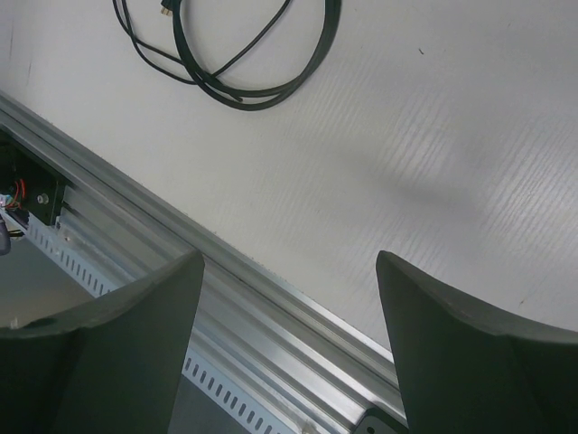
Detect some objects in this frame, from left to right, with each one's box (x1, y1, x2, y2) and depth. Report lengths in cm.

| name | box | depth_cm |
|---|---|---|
| silver aluminum rail | [0, 93, 406, 434] | 32.7 |
| coiled black cable | [113, 0, 341, 111] | 29.6 |

